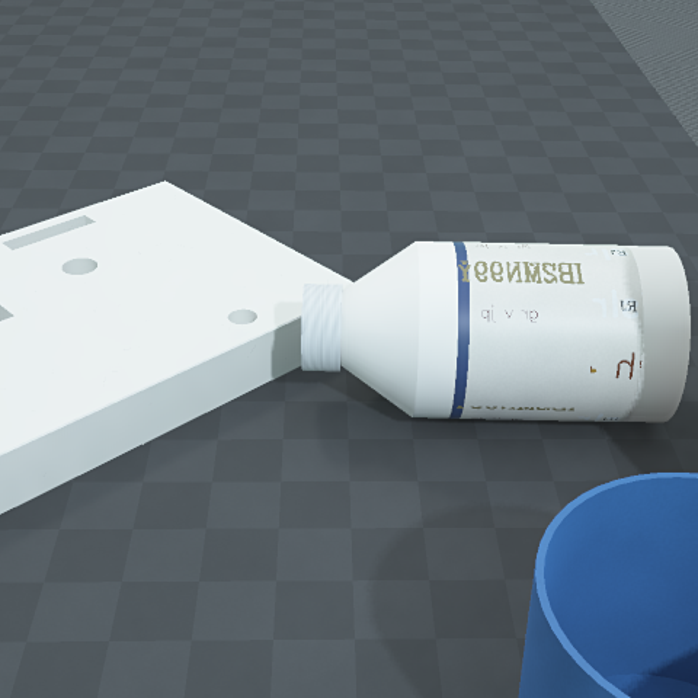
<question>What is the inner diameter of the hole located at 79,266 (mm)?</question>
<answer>14</answer>
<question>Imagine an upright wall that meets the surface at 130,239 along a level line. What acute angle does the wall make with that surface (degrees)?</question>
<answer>90</answer>
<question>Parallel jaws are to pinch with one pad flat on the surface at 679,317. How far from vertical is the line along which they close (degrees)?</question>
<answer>48</answer>
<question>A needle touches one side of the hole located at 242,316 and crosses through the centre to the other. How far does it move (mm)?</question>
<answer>11</answer>
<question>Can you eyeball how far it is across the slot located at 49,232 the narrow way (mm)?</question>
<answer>9</answer>
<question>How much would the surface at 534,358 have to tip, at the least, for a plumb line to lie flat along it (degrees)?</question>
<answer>15</answer>
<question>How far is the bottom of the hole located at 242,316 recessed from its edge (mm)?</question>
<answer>5</answer>
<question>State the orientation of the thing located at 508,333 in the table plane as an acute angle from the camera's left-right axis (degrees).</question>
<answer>1</answer>
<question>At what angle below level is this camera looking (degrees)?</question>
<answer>33</answer>
